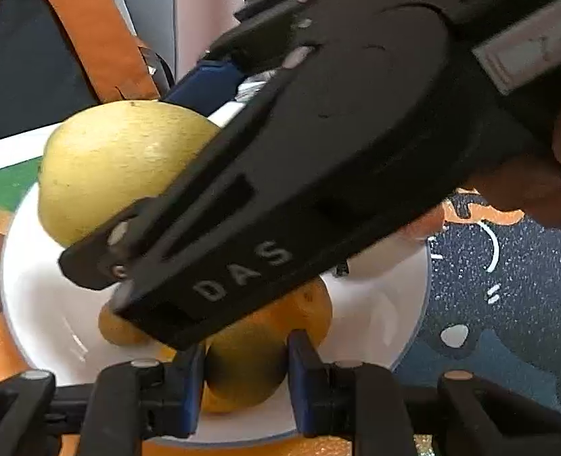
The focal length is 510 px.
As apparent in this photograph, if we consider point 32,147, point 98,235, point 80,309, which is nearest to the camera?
point 98,235

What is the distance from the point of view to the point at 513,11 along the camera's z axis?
73mm

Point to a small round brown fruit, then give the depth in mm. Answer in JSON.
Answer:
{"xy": [247, 366], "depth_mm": 139}

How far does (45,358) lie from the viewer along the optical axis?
188 mm

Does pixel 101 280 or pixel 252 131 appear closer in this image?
pixel 252 131

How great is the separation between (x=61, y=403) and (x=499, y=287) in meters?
0.252

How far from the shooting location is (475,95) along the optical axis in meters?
0.080

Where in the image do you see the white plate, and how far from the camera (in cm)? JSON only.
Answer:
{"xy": [44, 306], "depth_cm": 21.3}

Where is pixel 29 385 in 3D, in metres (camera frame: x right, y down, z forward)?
(-0.053, 0.034, 0.095)

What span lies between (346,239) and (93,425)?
56 mm

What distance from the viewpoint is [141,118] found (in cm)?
15.8

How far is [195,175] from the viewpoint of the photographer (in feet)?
0.373

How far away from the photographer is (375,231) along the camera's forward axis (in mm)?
87

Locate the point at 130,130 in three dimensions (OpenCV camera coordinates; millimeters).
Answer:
(-47, -31, 153)

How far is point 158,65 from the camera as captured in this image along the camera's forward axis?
0.589m

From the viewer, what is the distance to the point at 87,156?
14.8 centimetres

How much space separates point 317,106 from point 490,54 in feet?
0.110

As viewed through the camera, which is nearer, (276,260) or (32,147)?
(276,260)

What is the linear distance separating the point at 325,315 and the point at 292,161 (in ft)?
0.476

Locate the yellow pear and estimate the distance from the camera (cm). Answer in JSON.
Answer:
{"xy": [111, 176], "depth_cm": 14.8}
